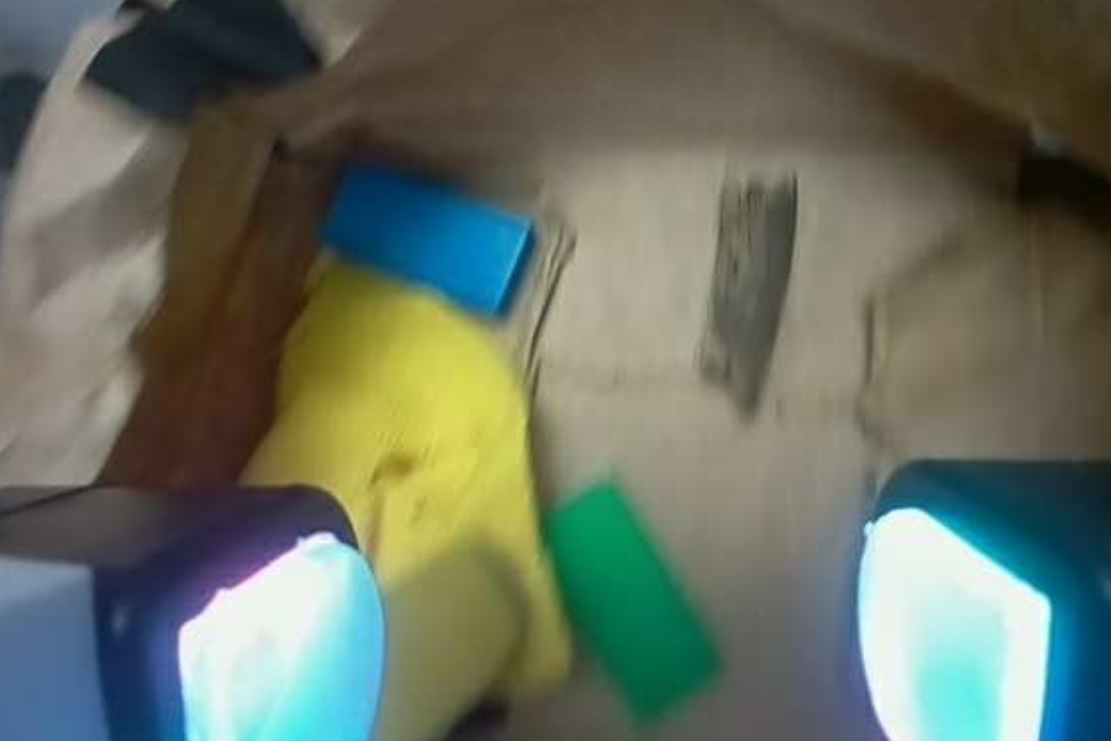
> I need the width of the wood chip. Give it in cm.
Roughly 2.2 centimetres
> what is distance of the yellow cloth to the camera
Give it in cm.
Roughly 18.6 centimetres
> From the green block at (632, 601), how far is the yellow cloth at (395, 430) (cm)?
Roughly 8.2 centimetres
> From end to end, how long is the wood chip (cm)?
Roughly 6.7 centimetres
